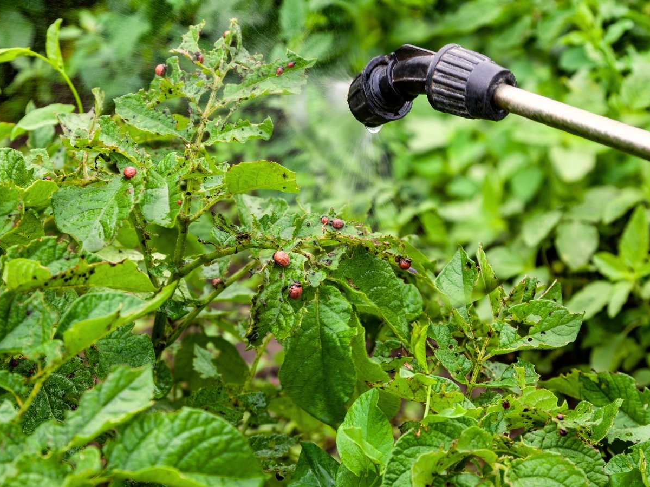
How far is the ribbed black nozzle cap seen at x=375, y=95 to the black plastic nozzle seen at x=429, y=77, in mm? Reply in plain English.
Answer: Estimated: 56mm.
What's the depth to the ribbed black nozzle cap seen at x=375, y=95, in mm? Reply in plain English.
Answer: Close to 559mm.
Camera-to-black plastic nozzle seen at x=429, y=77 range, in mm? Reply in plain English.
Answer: Looks like 508mm.
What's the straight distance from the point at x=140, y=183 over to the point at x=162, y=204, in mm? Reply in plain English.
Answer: Around 14mm.
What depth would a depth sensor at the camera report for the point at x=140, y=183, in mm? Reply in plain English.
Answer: Maybe 416mm.
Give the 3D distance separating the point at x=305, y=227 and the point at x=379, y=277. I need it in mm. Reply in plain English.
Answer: ~42mm
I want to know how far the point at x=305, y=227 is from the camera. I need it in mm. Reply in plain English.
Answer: It's 442mm away.
